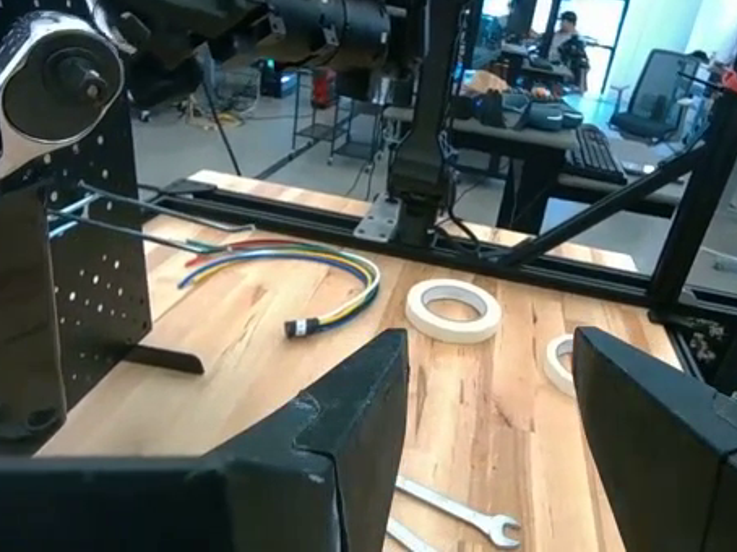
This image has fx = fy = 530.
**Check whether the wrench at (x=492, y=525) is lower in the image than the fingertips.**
yes

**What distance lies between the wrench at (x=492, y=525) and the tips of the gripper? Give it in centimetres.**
33.1 centimetres

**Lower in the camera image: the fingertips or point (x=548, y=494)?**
point (x=548, y=494)

